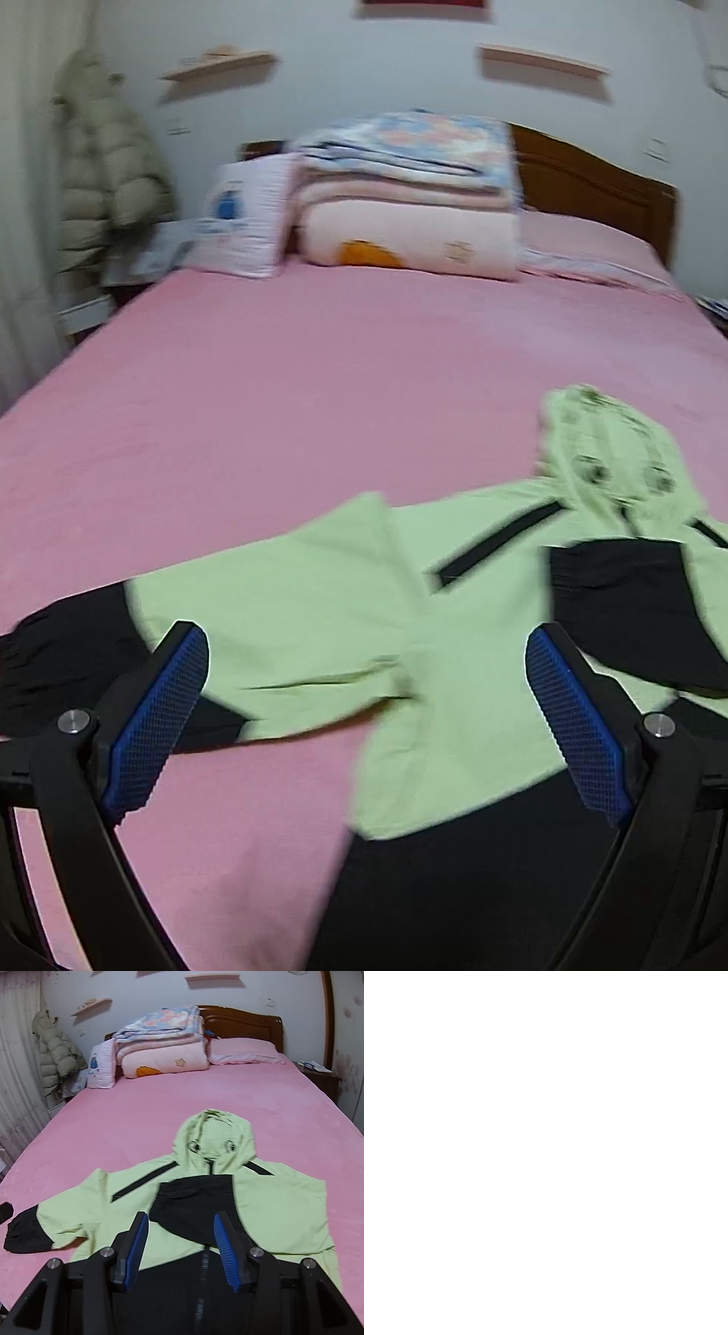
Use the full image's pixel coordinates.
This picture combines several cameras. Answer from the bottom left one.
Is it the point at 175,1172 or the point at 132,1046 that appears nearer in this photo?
the point at 175,1172

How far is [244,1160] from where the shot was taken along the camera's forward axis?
1.521 ft

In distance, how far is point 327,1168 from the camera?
1.359 ft

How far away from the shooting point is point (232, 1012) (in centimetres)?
128.9

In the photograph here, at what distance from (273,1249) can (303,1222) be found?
0.287ft

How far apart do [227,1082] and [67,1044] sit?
161.1 cm

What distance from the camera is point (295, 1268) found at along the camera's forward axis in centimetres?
6.1

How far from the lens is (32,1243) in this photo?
340 millimetres

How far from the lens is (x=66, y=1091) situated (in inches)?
63.62

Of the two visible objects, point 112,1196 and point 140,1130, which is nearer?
point 112,1196

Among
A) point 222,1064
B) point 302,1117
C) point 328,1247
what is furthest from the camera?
point 222,1064

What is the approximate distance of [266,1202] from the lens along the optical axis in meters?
0.370

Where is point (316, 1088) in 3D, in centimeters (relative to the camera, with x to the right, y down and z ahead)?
(78.7, -39.9, 84.4)

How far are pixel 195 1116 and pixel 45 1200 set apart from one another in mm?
587

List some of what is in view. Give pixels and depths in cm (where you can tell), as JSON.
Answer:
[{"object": "pink pillow", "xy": [241, 1049], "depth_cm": 126.8}, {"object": "nightstand", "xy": [319, 1074], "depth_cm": 117.6}, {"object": "black cuff", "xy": [25, 1235]}, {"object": "pink bed", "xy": [241, 1104], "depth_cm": 74.5}, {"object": "puffy coat", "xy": [56, 1053], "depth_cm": 125.4}]

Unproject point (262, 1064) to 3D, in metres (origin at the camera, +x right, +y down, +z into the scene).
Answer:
(0.596, -0.677, 1.199)

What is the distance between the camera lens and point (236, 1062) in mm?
1256

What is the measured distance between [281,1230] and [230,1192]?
141 millimetres
